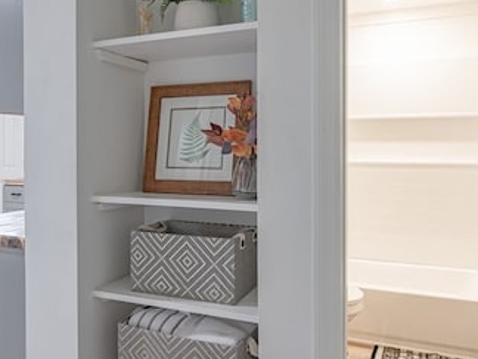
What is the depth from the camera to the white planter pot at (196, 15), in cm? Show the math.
Edges: (174, 16), (217, 11)
Actual span parallel to the image plane ≈ 13.8 cm
Apparent span = √((217 - 174)² + (16 - 11)²) = 43 px
Focal length ≈ 440 px
Depth = focal length · actual span / apparent span = 440 · 13.8 / 43 = 141.2 cm
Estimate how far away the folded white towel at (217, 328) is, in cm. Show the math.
Edges: (179, 324), (250, 336)
Actual span parallel to the image plane ≈ 22.1 cm
Apparent span = √((250 - 179)² + (336 - 324)²) = 72 px
Depth = focal length · actual span / apparent span = 440 · 22.1 / 72 = 135.1 cm
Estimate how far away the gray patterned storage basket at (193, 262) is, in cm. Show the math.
Edges: (129, 256), (257, 266)
Actual span parallel to the image plane ≈ 39.0 cm
Apparent span = √((257 - 129)² + (266 - 256)²) = 128 px
Depth = focal length · actual span / apparent span = 440 · 39.0 / 128 = 134.1 cm
